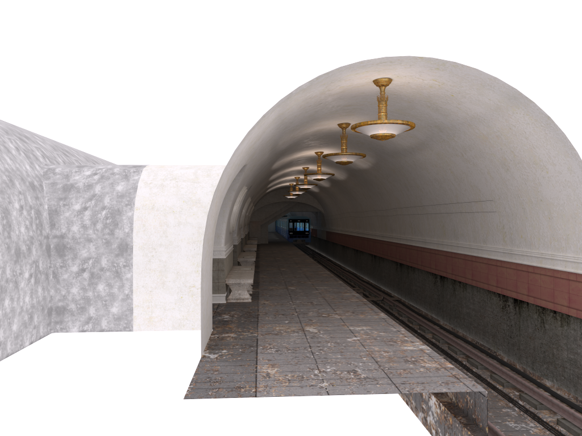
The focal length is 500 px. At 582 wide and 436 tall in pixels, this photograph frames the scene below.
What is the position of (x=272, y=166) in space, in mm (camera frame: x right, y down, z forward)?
(-581, -1635, 15850)

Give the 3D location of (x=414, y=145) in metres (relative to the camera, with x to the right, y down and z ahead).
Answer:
(2.87, -1.69, 11.76)

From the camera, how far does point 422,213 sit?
14638mm

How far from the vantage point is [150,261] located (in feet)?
26.9

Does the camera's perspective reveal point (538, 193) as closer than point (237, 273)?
Yes

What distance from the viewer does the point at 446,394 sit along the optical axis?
6444 mm

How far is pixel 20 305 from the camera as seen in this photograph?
7045mm

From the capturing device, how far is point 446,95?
8.19 m

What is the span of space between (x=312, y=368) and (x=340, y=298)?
5.38 meters

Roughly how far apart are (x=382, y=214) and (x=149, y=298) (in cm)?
1257

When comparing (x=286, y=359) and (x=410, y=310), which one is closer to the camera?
(x=286, y=359)

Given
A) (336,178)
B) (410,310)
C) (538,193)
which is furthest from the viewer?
(336,178)

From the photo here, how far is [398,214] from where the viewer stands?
673 inches

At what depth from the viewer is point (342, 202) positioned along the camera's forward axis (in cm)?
2683

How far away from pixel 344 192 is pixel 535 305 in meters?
15.6

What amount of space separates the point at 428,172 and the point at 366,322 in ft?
17.0

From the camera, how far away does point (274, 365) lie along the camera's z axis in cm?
623

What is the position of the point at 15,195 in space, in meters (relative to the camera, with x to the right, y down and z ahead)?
(-3.98, -0.33, 7.28)

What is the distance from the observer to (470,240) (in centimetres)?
1150

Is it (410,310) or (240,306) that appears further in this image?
(410,310)

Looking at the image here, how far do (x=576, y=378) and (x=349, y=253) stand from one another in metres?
20.0

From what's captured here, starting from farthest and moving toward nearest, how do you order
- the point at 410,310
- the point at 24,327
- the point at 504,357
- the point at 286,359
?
the point at 410,310, the point at 504,357, the point at 24,327, the point at 286,359

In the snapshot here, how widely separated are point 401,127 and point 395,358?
11.3ft
